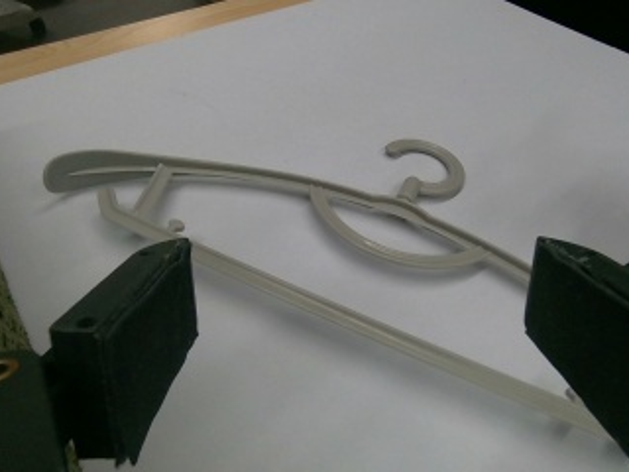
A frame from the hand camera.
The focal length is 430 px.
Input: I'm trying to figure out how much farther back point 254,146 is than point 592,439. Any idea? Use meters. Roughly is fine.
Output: 0.12 meters
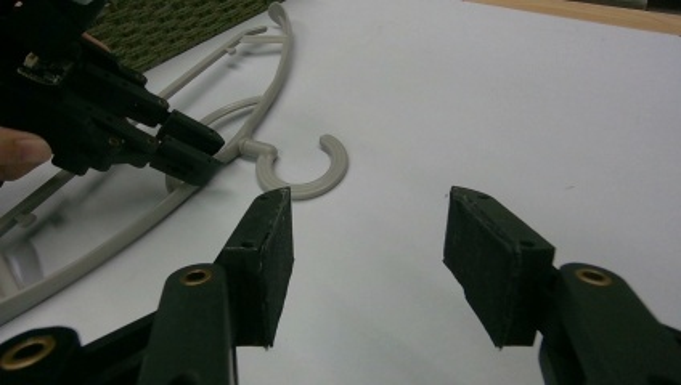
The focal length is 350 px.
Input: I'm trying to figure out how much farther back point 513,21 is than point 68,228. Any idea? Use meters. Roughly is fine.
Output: 0.12 meters
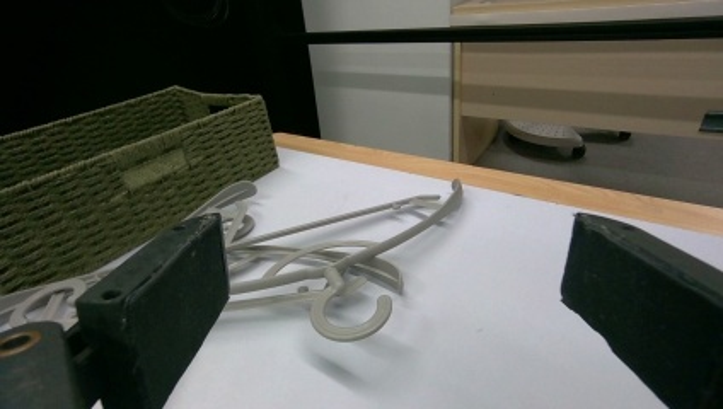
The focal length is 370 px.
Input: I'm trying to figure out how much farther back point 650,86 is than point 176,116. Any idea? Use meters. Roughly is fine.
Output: 0.45 meters
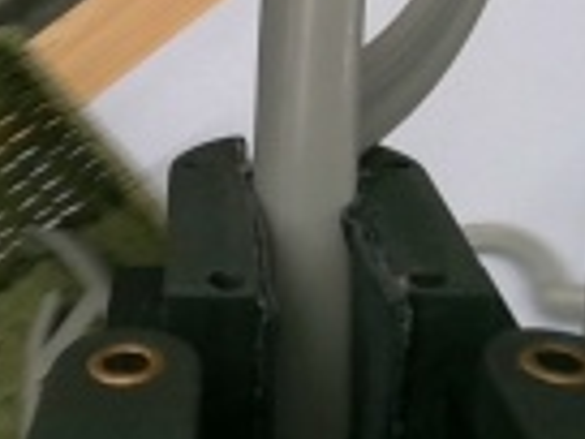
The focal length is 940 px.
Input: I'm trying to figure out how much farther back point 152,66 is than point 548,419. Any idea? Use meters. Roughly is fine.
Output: 0.43 meters
